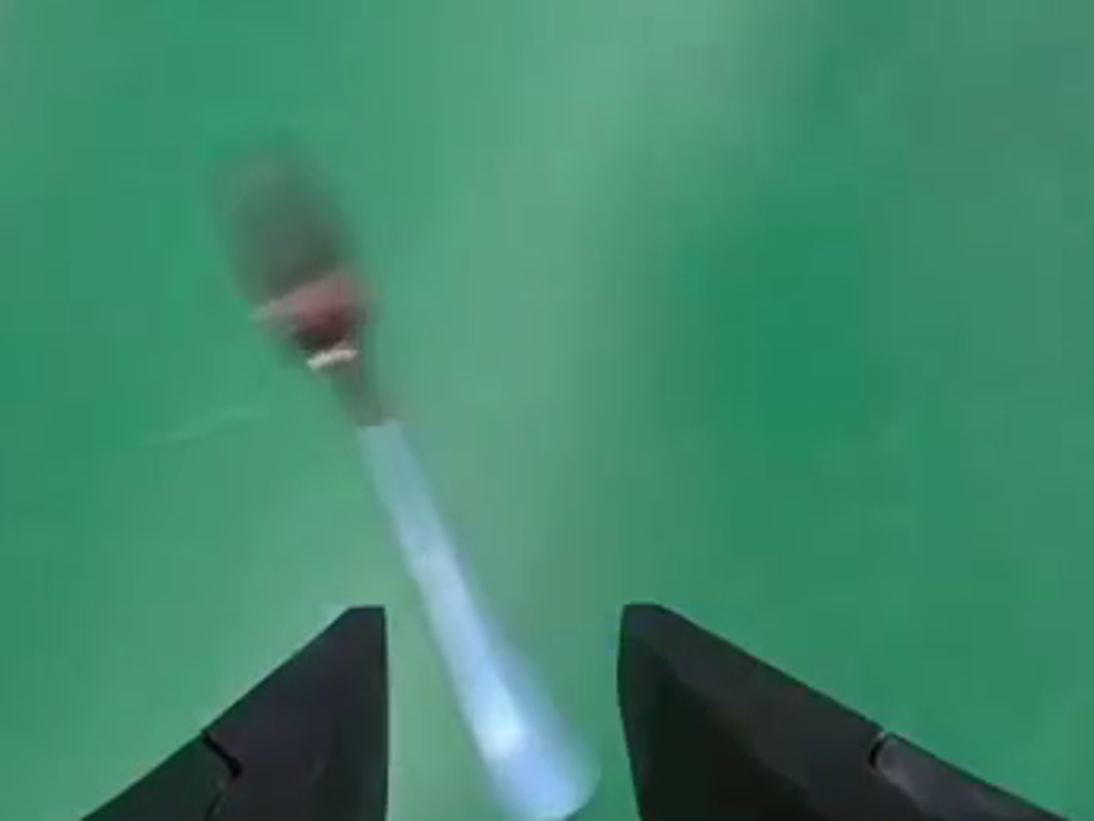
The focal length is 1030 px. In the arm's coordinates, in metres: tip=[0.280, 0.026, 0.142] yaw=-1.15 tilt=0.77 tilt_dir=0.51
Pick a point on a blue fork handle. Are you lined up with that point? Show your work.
Blue fork handle: pixel (539, 765)
Where the gripper would land if it went straight down: (509, 808)
Error right in the picture ≈ 0.008 m
Error up in the picture ≈ 0.010 m
Picture right, in the arm's axes = (cos(yaw), sin(yaw)) = (cos(-1.15), sin(-1.15)) = (0.408, -0.913)
Picture up, in the arm's axes = (-sin(yaw), cos(yaw)) = (0.913, 0.408)
Move = error right · picture right + error up · picture up = 0.008 · (0.408, -0.913) + 0.010 · (0.913, 0.408) = (0.012, -0.003) m
New position = tip + move = (0.280, 0.026) + (0.012, -0.003) = (0.292, 0.023) m
Length of the move = √(0.012² + (-0.003)²) = 0.012 m
Lined up (within 0.02 m)? 0.012 < 0.02, so yes
